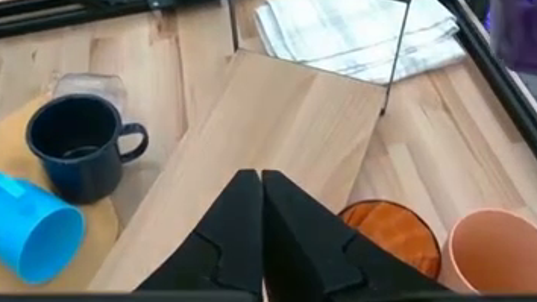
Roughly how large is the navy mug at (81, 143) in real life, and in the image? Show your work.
Actual size ≈ 12.7 cm
Edges: (56, 97), (109, 193)
Apparent size = sqrt((109 - 56)^2 + (193 - 97)^2) = 110 px
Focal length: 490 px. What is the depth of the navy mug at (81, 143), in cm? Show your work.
Distance = focal length * actual size / apparent size = 490 * 12.7 / 110 = 56.6 cm
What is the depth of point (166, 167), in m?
0.550
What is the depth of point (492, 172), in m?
0.545
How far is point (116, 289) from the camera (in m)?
0.468
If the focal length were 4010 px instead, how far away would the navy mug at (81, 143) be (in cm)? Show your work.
Distance = focal length * actual size / apparent size = 4010 * 12.7 / 110 = 463.0 cm
